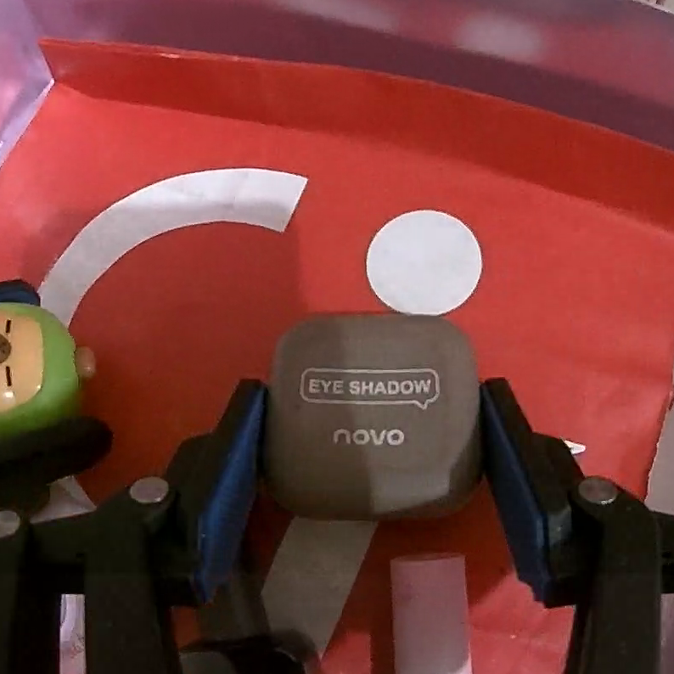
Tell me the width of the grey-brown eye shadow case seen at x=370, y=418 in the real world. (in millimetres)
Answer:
approximately 46 millimetres
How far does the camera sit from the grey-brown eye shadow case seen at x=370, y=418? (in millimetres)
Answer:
approximately 107 millimetres
